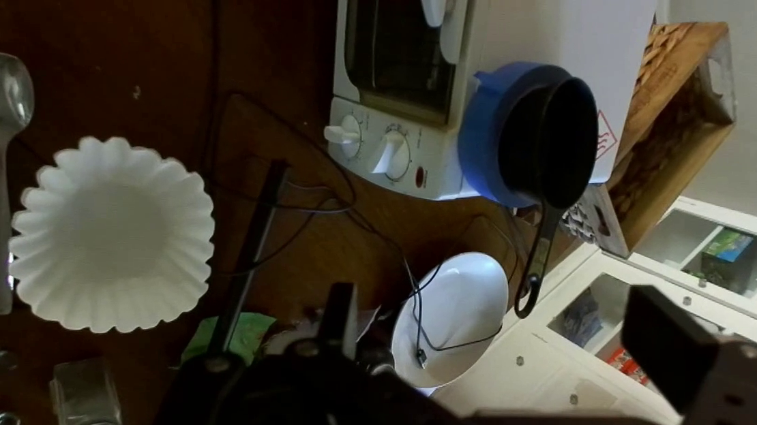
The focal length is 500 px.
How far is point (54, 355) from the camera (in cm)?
45.5
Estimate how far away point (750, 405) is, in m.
0.089
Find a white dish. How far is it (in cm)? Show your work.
Location: (112, 249)
Edges: (109, 329), (114, 138)
Apparent span = √((114 - 109)² + (329 - 138)²) = 191 px
Actual span ≈ 15.5 cm
Distance = focal length × actual span / apparent span = 500 × 15.5 / 191 = 40.6 cm
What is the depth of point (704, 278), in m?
2.071
